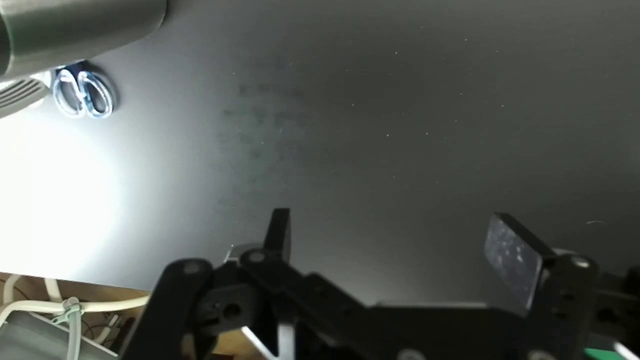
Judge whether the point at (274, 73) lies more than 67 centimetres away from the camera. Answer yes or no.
No.

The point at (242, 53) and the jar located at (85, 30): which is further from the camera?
The point at (242, 53).

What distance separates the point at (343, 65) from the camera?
40.4 centimetres.

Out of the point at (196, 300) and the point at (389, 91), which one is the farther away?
The point at (389, 91).

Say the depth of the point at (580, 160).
45.0 centimetres.

